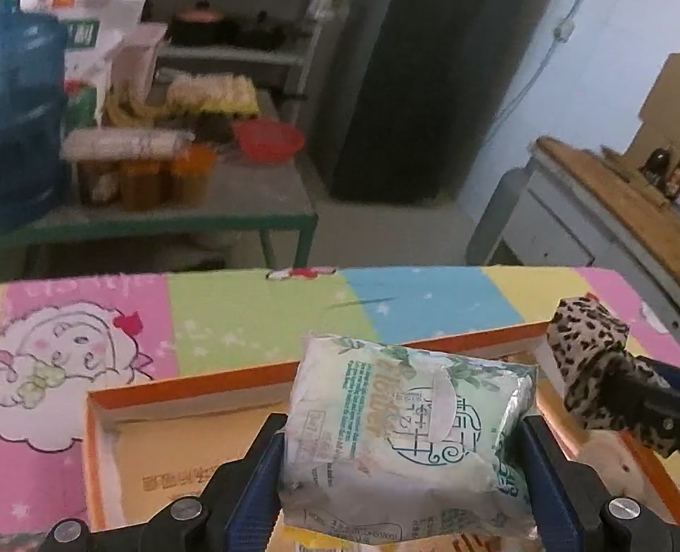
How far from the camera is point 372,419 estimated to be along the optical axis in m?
0.107

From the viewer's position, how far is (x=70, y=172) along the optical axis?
76.1 centimetres

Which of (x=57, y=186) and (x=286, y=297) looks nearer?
(x=286, y=297)

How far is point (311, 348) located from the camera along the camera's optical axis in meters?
0.127

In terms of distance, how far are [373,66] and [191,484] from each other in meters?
1.717

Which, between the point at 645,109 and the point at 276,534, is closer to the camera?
the point at 276,534

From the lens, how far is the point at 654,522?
0.182ft

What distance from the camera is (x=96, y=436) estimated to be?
16.7cm

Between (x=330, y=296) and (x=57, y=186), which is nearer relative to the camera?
(x=330, y=296)

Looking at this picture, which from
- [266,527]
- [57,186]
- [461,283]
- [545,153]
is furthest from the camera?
[545,153]

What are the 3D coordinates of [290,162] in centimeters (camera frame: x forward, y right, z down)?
(106.1, -12.8, -28.3)

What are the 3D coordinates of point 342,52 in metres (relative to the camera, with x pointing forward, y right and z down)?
(1.828, -0.021, -1.033)

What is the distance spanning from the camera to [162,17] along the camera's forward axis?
1562 mm

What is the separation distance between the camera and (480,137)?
2035mm

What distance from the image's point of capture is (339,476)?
9.5cm

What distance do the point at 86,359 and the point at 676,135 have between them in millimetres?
1602

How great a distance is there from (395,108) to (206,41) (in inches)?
34.04

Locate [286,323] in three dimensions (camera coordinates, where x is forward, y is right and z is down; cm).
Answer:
(27.6, -3.5, 3.0)

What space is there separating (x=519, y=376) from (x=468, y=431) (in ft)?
0.090

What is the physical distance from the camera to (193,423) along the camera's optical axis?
0.203m

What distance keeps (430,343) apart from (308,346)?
0.133 metres

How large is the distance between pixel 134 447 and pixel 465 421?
0.533 ft

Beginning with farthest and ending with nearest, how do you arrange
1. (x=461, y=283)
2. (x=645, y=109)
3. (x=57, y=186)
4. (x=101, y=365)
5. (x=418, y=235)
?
(x=418, y=235) → (x=645, y=109) → (x=57, y=186) → (x=461, y=283) → (x=101, y=365)
